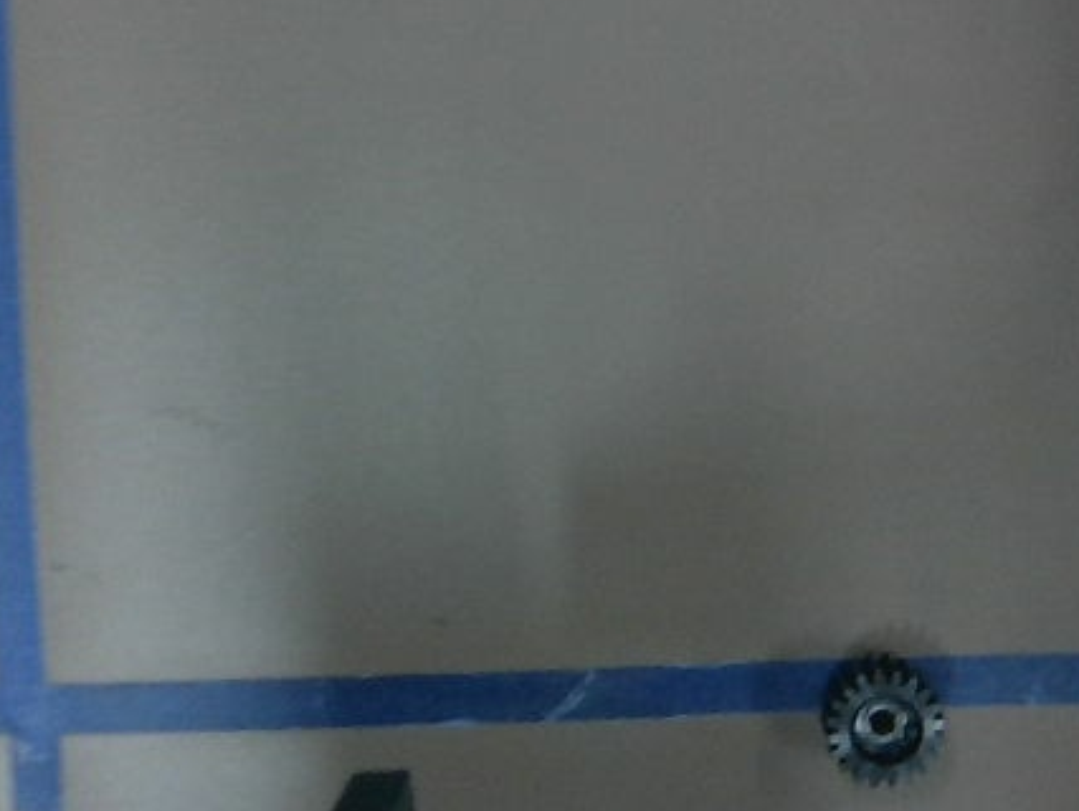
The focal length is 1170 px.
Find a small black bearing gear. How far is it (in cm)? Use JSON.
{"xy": [882, 721], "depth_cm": 22.0}
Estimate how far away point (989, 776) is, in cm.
22.3
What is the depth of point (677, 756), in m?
0.223
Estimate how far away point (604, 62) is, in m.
0.210
